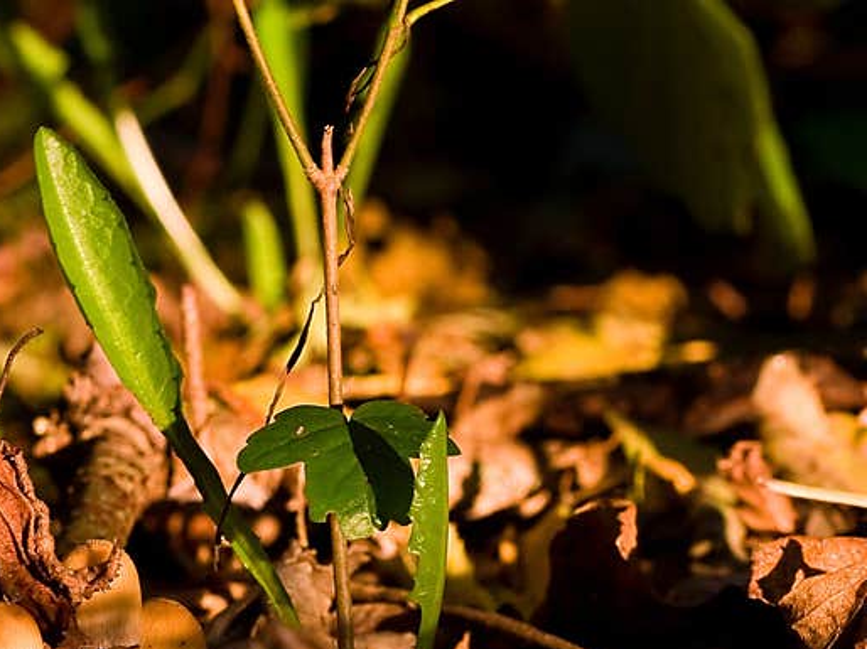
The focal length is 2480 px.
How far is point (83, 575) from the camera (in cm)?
49.7
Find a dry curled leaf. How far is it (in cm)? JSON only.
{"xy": [9, 538], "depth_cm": 50.2}
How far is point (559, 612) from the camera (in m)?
0.575
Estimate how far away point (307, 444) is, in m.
0.476
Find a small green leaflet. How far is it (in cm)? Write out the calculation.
Position in the image: (134, 332)
Edges: (39, 127), (292, 626)
Size in the image = √((292 - 39)² + (626 - 127)²) = 559 px
Actual size ≈ 11.6 cm
Depth = focal length × actual size / size in the image = 2480 × 11.6 / 559 = 51.5 cm
